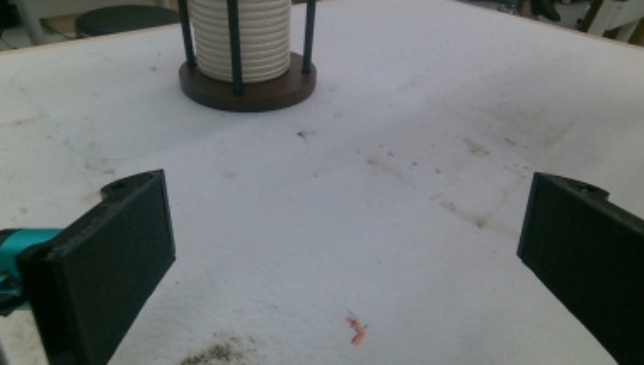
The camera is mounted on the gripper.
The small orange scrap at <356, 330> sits 138 mm from the camera.
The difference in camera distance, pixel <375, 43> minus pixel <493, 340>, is 266 mm.
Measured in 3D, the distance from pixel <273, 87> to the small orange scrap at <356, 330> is 187 mm.
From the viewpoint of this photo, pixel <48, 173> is 190 mm away.
